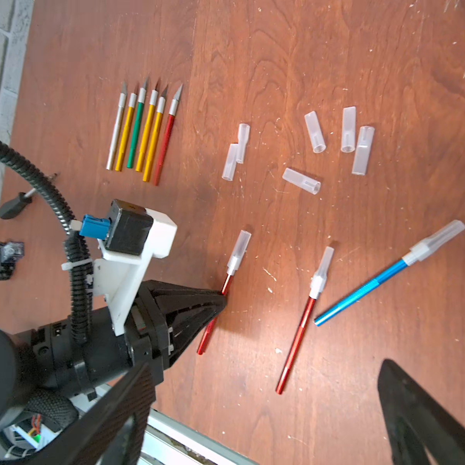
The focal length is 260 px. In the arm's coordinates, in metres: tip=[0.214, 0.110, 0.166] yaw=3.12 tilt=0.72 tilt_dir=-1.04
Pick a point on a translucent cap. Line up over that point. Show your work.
Translucent cap: at (241, 246)
Where the gripper would land: (340, 311)
Gap right in the image ~ -0.107 m
Gap up in the image ~ 0.059 m
Image right, in the arm's axes = (cos(yaw), sin(yaw)) = (cos(3.12), sin(3.12)) = (-1.000, 0.022)
Image up, in the arm's axes = (-sin(yaw), cos(yaw)) = (-0.022, -1.000)
Move = gap right * image right + gap up * image up = -0.107 * (-1.000, 0.022) + 0.059 * (-0.022, -1.000) = (0.106, -0.061) m
New position = tip + move = (0.214, 0.110) + (0.106, -0.061) = (0.320, 0.049) m
Length of the move = sqrt(0.106**2 + (-0.061)**2) = 0.122 m
Already lined up (within 0.02 m)? 0.122 >= 0.02, so no
